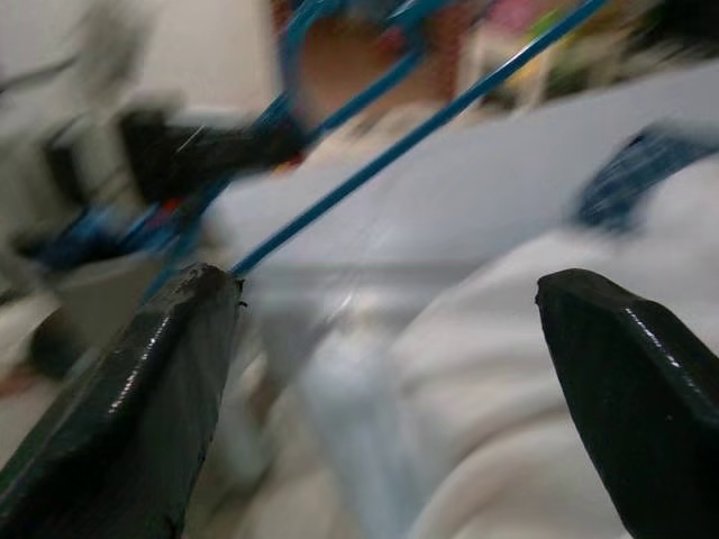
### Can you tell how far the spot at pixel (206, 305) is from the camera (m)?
approx. 0.078 m

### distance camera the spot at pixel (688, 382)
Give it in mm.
approx. 61 mm

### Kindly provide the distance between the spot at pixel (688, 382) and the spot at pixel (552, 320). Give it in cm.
approx. 3.4 cm

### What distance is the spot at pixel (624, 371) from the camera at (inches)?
approx. 2.8 in

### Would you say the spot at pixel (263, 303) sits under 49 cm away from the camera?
yes

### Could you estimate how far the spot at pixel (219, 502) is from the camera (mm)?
approx. 909 mm

